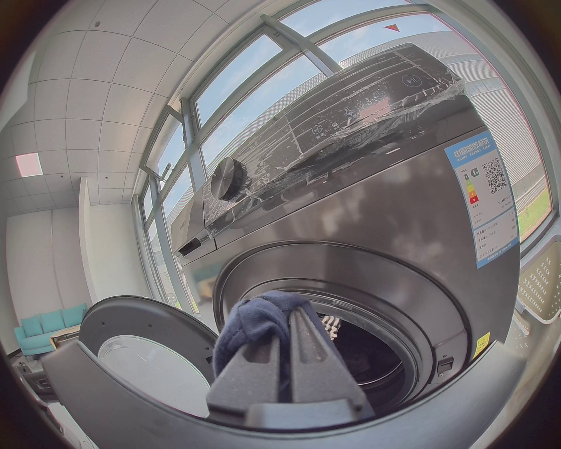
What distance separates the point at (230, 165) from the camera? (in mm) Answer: Its depth is about 183 mm.
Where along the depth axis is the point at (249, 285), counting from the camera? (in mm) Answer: About 222 mm from the camera.
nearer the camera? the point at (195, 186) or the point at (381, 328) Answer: Going with the point at (381, 328).
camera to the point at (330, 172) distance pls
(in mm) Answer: Approximately 129 mm.
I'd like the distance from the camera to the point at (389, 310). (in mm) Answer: I'd estimate 122 mm.
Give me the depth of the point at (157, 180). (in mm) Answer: Around 2255 mm.
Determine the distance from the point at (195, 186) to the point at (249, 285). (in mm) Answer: About 1439 mm, straight-line.
